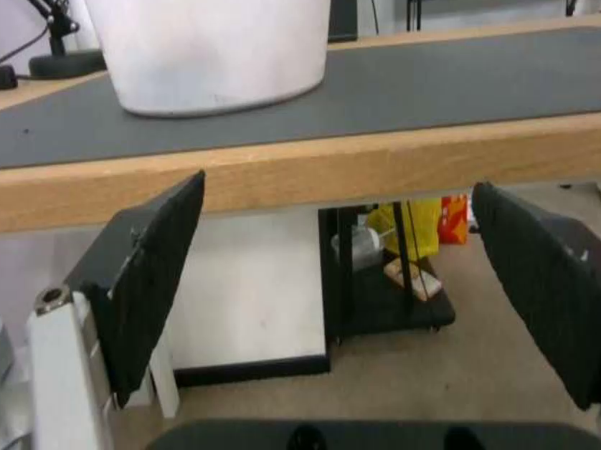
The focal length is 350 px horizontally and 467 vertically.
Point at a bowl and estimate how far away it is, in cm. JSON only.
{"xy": [210, 21], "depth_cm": 23.4}
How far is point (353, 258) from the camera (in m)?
1.378
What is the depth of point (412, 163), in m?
0.195
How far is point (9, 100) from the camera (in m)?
0.410
